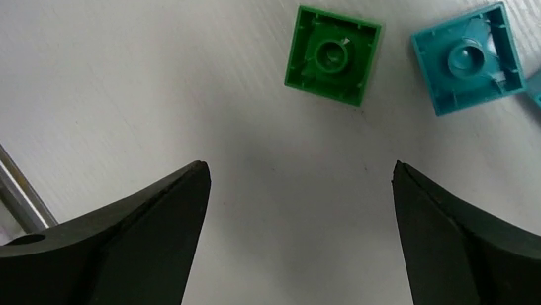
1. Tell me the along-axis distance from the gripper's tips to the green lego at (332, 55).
3.6 cm
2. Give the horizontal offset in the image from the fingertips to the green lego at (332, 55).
1.2 cm to the right
